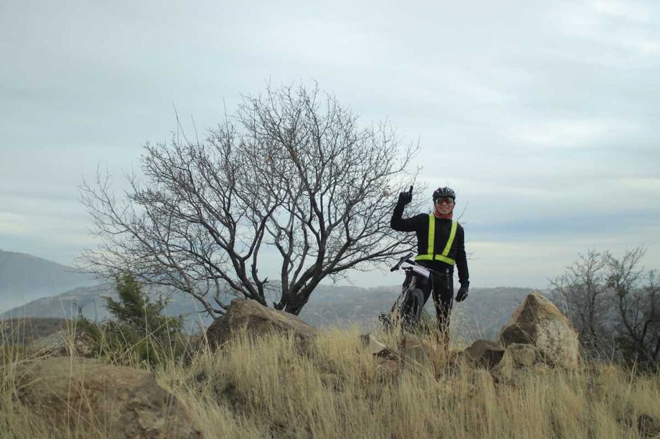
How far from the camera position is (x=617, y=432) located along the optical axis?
4.25m

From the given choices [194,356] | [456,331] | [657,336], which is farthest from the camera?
[657,336]

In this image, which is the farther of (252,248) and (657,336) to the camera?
(657,336)

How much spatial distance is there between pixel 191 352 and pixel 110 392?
353cm

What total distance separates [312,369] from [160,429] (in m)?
2.14

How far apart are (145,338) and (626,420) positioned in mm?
4858

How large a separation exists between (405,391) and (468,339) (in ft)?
9.18

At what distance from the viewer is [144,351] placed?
21.8 feet

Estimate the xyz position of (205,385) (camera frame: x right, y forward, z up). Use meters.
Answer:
(-1.13, 5.07, -1.50)

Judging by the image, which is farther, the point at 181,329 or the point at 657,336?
the point at 657,336

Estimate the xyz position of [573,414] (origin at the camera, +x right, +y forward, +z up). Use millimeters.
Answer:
(1943, 4477, -1562)

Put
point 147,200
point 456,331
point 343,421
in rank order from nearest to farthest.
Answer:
1. point 343,421
2. point 456,331
3. point 147,200

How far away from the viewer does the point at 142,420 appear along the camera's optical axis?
127 inches

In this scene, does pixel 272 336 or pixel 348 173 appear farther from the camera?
pixel 348 173

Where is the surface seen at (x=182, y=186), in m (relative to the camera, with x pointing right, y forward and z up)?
(-3.95, 14.95, 0.87)

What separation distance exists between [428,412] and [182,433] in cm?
183

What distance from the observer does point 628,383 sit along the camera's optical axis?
577 centimetres

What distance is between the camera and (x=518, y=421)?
4.05 m

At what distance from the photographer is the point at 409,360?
5.51m

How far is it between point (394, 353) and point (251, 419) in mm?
2045

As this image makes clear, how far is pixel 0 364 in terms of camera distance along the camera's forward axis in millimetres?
4188

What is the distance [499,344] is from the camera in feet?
22.3

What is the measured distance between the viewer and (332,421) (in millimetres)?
4051
